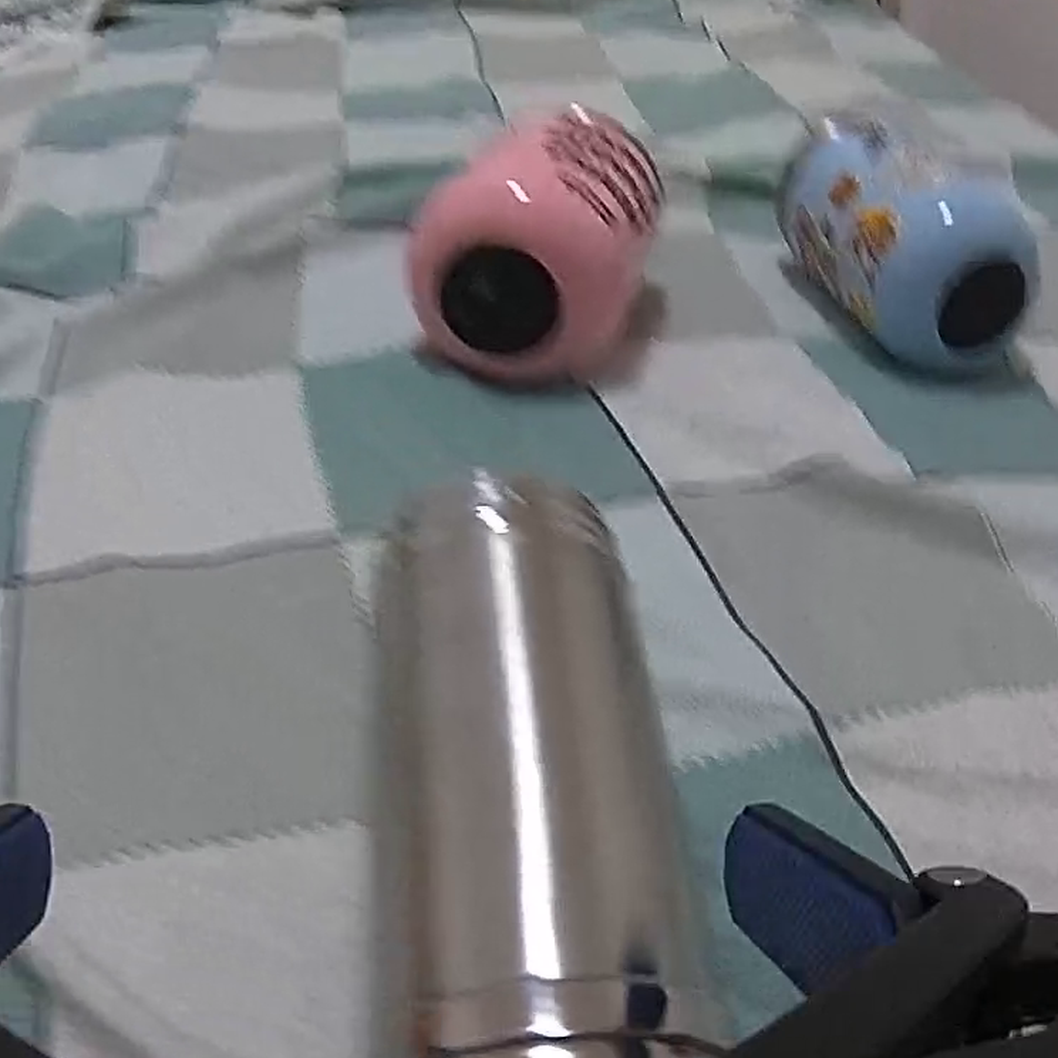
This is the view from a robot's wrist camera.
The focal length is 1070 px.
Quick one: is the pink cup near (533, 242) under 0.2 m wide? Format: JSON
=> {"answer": true}
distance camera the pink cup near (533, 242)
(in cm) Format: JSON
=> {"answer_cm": 34.7}
